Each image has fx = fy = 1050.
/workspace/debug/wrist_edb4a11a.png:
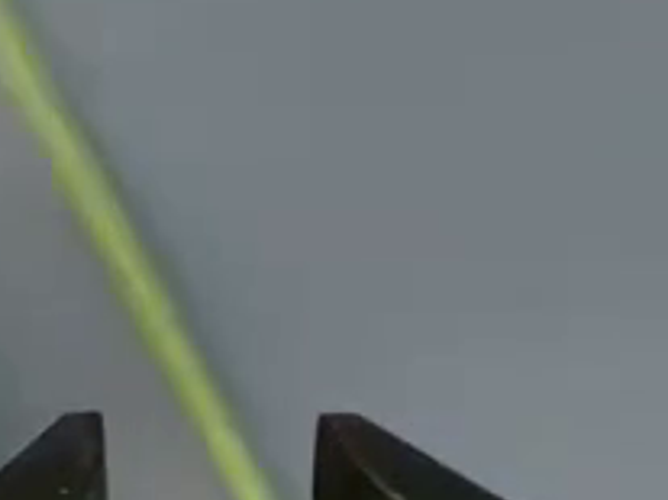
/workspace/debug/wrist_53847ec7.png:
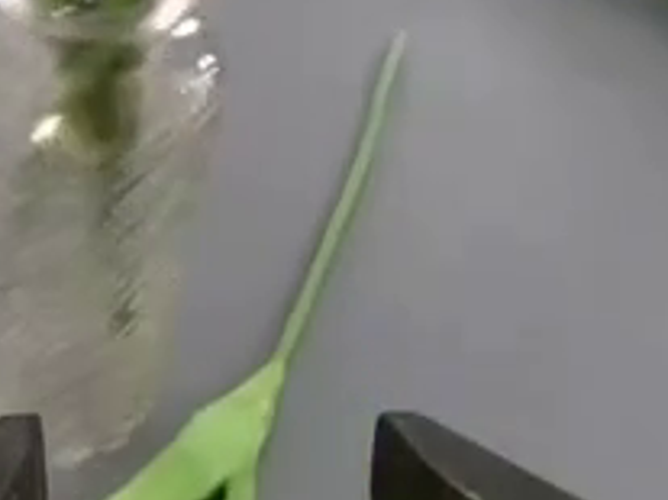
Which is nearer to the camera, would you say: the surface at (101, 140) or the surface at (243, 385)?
surface at (101, 140)
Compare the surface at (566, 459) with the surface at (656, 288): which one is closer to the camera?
surface at (566, 459)
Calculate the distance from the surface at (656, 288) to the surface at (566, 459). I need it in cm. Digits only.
8.0
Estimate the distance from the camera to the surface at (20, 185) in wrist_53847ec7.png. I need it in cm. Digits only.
19.5
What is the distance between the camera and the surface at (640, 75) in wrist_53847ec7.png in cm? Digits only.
43.5
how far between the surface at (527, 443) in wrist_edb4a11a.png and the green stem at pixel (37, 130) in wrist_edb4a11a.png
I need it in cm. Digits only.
8.0
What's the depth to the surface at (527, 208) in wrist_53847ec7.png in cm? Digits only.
37.3
